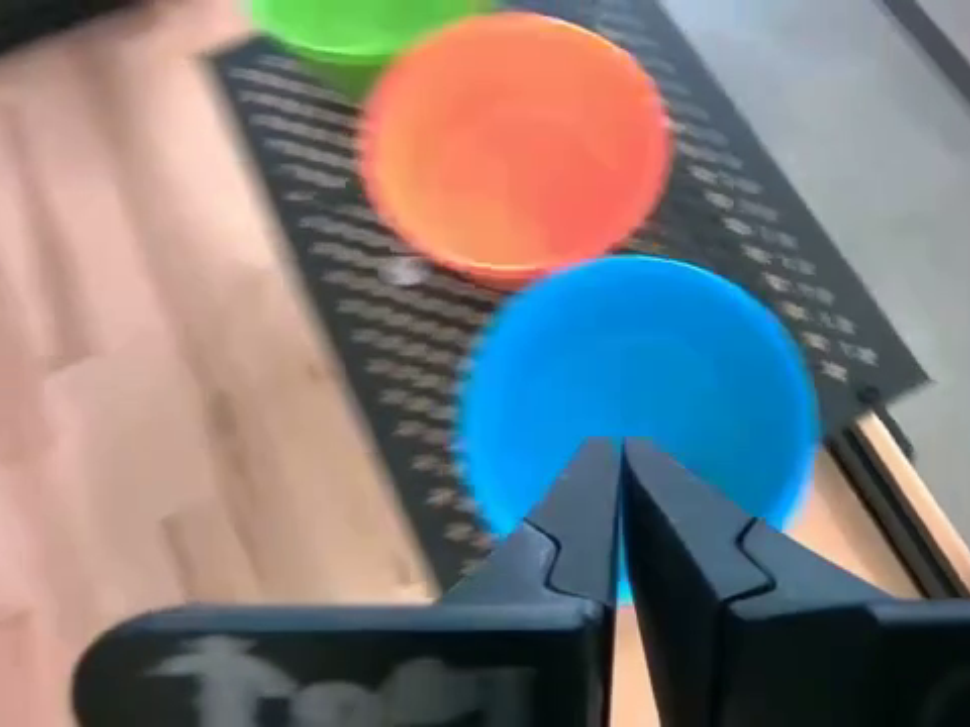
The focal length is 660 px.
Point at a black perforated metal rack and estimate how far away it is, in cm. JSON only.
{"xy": [403, 314], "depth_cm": 29.8}
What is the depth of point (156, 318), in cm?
46.0
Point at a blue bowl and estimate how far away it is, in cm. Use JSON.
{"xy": [633, 350], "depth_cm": 27.4}
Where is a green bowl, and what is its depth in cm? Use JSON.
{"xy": [344, 37], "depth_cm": 29.5}
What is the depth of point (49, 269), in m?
0.471
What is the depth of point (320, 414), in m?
0.440
